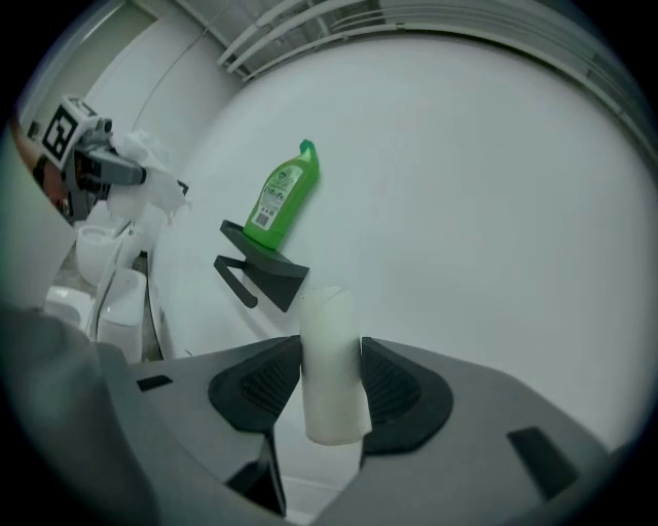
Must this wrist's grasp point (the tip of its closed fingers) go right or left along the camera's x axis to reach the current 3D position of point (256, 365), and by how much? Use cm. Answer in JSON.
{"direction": "left", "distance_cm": 3.0}

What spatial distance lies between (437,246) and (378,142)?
226 mm

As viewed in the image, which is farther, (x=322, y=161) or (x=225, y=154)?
(x=225, y=154)

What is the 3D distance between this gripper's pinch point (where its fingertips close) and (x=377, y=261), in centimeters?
14.5

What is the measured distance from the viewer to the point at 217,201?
1.557ft

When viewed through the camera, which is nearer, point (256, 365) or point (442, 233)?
point (256, 365)

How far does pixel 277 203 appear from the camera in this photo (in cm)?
26.9

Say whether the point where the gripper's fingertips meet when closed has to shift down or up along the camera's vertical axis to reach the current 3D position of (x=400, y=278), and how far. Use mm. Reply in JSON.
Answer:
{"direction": "up", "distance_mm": 29}

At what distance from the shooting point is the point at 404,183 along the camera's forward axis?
219mm

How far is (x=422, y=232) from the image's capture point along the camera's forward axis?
0.199 meters

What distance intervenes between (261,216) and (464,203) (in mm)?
339

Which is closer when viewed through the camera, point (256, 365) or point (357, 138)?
point (256, 365)

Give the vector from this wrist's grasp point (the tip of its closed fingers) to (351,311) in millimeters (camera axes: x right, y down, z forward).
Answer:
(22, -15, 5)

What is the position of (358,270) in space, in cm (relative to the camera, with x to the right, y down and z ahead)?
(4.2, 1.4, 22.8)

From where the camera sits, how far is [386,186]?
23.1 cm

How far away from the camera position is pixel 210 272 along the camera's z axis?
0.407 m

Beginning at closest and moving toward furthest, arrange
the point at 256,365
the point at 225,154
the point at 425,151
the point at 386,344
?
1. the point at 256,365
2. the point at 386,344
3. the point at 425,151
4. the point at 225,154

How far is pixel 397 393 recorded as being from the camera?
0.200 feet

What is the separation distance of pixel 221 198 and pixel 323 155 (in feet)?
1.333

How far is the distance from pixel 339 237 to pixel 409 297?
0.138 meters

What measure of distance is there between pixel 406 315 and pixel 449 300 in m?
0.061

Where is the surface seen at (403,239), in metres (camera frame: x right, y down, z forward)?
(0.104, -0.030, 0.208)

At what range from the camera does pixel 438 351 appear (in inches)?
6.40

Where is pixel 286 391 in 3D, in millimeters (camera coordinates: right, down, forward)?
(-31, 92, 88)

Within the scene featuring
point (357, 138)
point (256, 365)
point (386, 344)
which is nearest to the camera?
point (256, 365)

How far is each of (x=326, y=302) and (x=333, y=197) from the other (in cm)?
21.5

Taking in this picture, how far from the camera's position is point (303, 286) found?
0.263 meters
